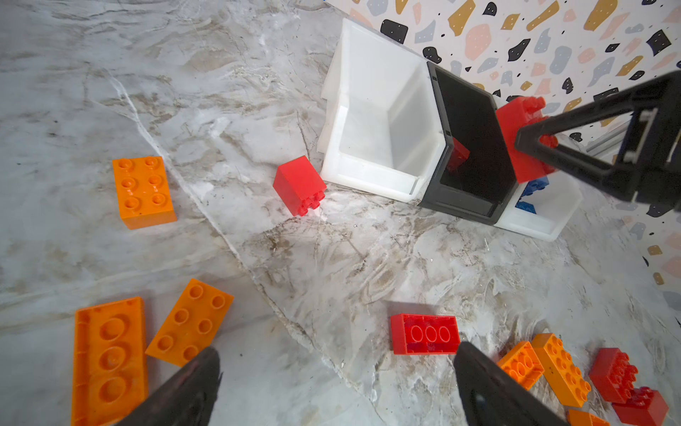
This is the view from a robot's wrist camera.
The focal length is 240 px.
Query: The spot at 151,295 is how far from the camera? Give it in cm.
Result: Close to 17 cm.
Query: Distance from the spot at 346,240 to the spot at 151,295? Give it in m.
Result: The distance is about 0.17 m.
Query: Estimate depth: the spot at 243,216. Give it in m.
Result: Looks like 0.22 m.
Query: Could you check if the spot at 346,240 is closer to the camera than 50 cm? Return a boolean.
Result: True
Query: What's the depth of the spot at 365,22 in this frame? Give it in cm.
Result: Approximately 49 cm.
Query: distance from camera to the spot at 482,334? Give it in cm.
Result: About 27 cm.
